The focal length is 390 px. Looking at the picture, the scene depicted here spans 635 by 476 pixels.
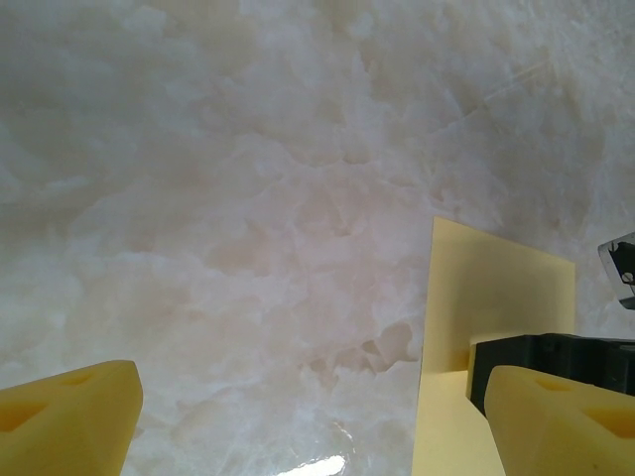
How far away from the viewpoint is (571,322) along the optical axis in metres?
0.35

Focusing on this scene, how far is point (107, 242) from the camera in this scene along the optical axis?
167mm

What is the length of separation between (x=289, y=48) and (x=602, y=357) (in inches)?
9.37

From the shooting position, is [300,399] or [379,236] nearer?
[300,399]

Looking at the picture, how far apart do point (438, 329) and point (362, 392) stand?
7.2 cm

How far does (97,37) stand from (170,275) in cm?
11.1

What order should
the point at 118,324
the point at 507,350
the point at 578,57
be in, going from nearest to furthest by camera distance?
the point at 118,324, the point at 507,350, the point at 578,57

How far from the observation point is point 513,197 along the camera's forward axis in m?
0.32

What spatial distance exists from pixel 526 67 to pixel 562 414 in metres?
0.37

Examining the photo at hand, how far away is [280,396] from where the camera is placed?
201mm

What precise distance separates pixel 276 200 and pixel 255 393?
0.325ft

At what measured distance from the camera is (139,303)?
0.561ft

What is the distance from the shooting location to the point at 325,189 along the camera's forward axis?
226mm

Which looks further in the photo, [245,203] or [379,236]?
[379,236]

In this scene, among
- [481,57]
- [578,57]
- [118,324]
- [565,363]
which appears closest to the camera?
[118,324]

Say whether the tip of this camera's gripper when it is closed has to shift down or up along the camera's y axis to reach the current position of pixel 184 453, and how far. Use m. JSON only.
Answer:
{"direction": "down", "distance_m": 0.062}

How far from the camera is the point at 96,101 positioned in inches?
6.64

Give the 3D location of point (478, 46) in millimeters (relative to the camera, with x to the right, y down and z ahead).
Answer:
(136, -158, 312)

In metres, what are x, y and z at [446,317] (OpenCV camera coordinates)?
(0.094, 0.053, 0.268)

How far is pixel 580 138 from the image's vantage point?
387 millimetres

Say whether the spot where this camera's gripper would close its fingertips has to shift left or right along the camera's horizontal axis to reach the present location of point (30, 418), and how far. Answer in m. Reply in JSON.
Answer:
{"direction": "left", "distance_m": 0.049}

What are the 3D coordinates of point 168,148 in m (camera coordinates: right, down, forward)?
(-0.067, -0.044, 0.183)

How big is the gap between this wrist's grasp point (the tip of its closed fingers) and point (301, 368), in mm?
119

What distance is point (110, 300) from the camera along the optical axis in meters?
0.17

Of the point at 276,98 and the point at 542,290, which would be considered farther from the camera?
the point at 542,290

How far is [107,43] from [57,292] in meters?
0.11

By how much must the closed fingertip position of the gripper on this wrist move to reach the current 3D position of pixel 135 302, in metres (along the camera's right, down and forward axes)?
(-0.078, -0.007, 0.076)
